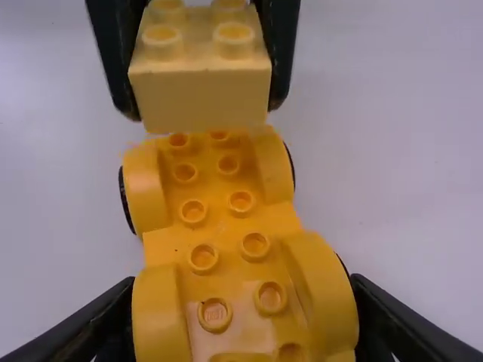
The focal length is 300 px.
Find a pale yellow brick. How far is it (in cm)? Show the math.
Pixel: (207, 99)
Edges: (129, 67), (271, 67)
Apparent span = 271 - 129 = 142 px
True span: about 3.2 cm
Depth = focal length * true span / apparent span = 300 * 3.2 / 142 = 6.8 cm
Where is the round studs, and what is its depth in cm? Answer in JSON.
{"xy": [204, 259], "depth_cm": 8.6}
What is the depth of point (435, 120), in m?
0.163
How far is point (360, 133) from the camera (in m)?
0.155
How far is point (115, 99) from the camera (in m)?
0.070
